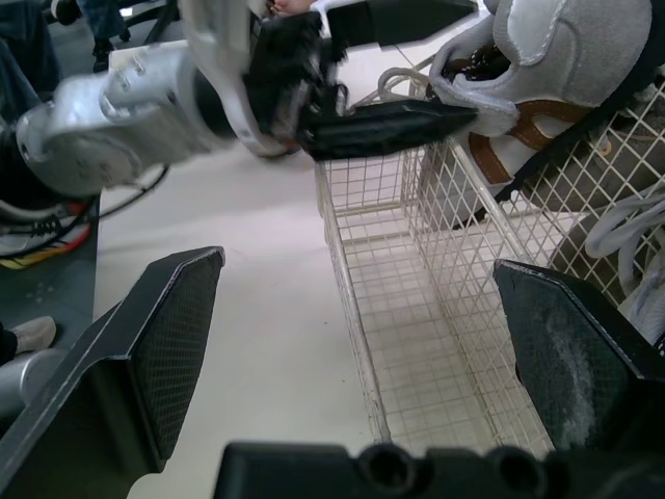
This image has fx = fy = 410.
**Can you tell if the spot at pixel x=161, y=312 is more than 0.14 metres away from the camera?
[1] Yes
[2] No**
2

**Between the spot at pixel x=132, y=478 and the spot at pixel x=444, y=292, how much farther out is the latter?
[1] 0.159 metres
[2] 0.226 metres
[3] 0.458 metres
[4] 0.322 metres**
2

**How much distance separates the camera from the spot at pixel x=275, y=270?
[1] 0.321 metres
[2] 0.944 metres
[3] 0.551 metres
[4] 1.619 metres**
1

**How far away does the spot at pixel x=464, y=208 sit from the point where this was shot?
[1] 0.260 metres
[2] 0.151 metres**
1

